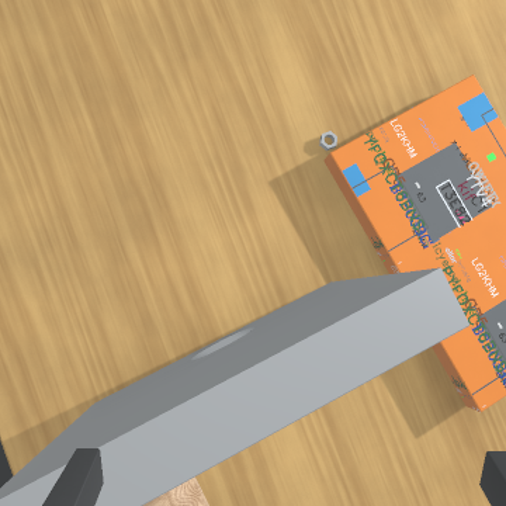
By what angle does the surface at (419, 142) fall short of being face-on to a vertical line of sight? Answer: 0°.
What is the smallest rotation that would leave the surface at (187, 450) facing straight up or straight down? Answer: 0°.
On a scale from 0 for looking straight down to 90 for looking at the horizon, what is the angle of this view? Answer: 7°.
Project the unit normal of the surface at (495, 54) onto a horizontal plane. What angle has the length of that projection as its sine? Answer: 0°.
